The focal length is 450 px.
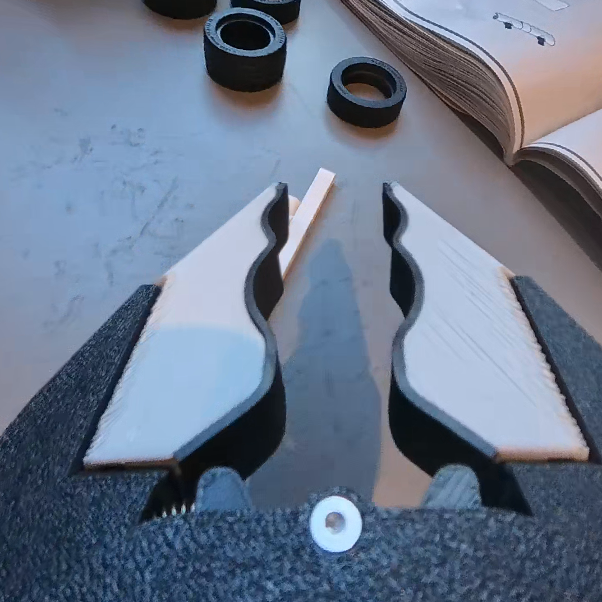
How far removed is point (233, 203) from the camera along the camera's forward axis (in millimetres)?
204

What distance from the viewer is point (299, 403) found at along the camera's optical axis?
6.80 inches

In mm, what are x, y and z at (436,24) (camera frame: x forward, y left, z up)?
(231, -78, 159)

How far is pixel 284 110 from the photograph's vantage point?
0.231 metres

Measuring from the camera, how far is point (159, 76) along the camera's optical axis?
231mm

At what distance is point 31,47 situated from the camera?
23.0cm

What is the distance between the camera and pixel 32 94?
8.57 inches

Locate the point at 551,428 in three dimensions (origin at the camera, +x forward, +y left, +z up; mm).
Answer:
(67, -37, -18)

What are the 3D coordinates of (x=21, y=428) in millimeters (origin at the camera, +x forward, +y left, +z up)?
(73, 40, -17)

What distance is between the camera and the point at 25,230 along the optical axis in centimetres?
18.9

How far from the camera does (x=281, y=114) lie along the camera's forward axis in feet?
0.752

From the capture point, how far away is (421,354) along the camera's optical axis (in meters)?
0.079
